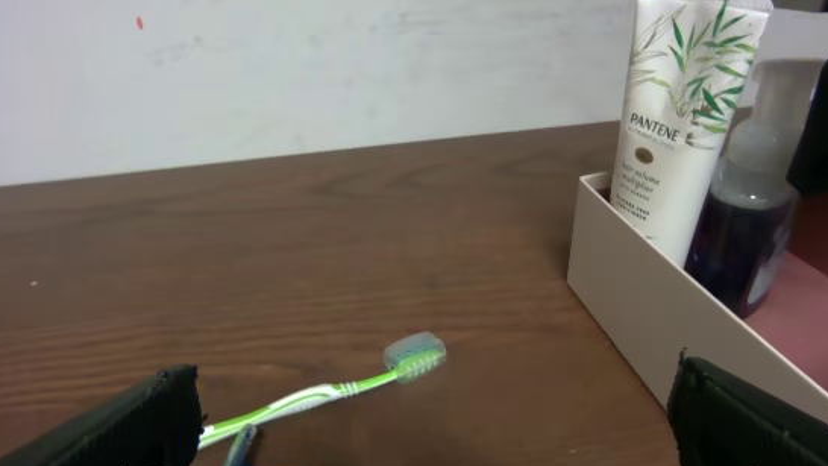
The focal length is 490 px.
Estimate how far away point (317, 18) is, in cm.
53.8
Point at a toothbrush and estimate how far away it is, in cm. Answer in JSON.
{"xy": [416, 354], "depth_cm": 31.8}
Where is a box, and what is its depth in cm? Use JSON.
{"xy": [818, 348], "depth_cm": 31.3}
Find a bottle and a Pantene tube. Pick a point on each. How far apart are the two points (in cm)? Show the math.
Bottle: pixel (740, 240), depth ≈ 29.9 cm
Pantene tube: pixel (699, 23), depth ≈ 23.9 cm
Difference in the image plane ≈ 12.4 cm
Depth difference = 29.9 - 23.9 = 6.0 cm
Distance = √(difference in the image plane² + depth difference²) = √(12.4² + 6.0²) = 13.8 cm
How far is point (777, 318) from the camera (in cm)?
33.8
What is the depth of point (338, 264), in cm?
41.9
